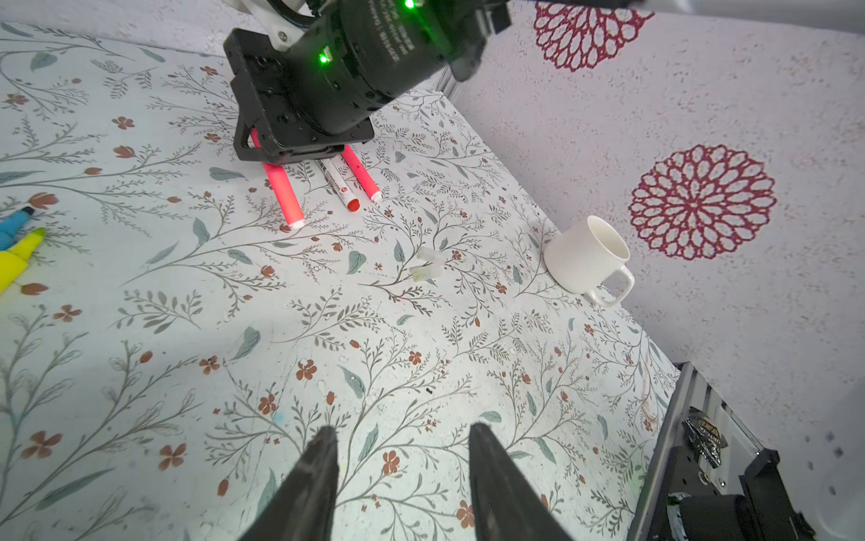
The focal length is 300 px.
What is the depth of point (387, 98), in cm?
18.7
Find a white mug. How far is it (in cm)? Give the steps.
Position in the image: (587, 252)
Opposite edges: (567, 289), (620, 236)
Apparent size = sqrt((620 - 567)^2 + (289 - 236)^2) = 75 px
Actual size: about 11.1 cm
Depth = focal length * actual size / apparent size = 300 * 11.1 / 75 = 44.4 cm
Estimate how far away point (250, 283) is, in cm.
26.9
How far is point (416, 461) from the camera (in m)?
0.250
